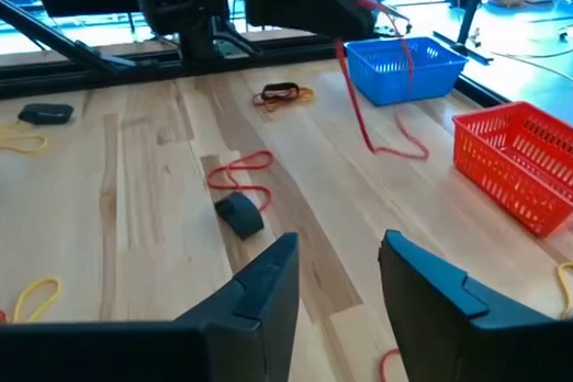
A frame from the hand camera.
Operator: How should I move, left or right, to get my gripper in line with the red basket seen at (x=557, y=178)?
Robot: Right
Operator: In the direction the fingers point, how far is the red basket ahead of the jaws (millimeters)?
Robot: Roughly 273 millimetres
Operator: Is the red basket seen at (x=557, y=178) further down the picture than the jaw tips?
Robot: No
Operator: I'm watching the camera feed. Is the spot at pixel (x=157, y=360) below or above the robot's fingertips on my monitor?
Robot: Below
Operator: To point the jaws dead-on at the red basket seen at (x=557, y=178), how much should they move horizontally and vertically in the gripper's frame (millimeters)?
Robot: Right: 260 millimetres, down: 72 millimetres
